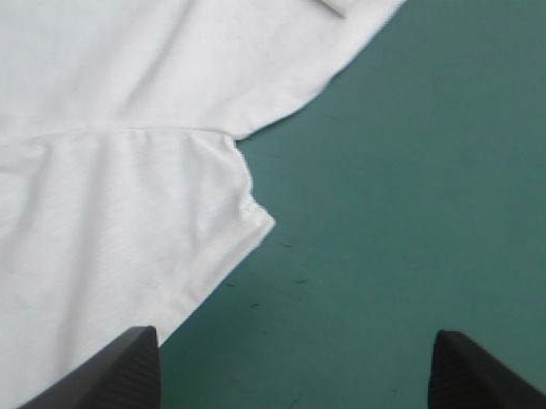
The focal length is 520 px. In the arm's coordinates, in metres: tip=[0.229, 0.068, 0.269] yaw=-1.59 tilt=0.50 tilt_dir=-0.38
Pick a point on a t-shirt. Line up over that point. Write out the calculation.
T-shirt: at (106, 210)
Going straight down, the gripper lands at: (229, 313)
Error right in the picture: about -0.070 m
Error up in the picture: about 0.058 m
Picture right, in the arm's axes = (cos(yaw), sin(yaw)) = (cos(-1.59), sin(-1.59)) = (-0.019, -1.000)
Picture up, in the arm's axes = (-sin(yaw), cos(yaw)) = (1.000, -0.019)
Move = error right * picture right + error up * picture up = -0.070 * (-0.019, -1.000) + 0.058 * (1.000, -0.019) = (0.059, 0.069) m
Target = tip + move = (0.229, 0.068) + (0.059, 0.069) = (0.288, 0.137) m
Length of the move = sqrt(0.059^2 + 0.069^2) = 0.091 m
Lined up before moving (within 0.02 m)? 0.091 >= 0.02, so no
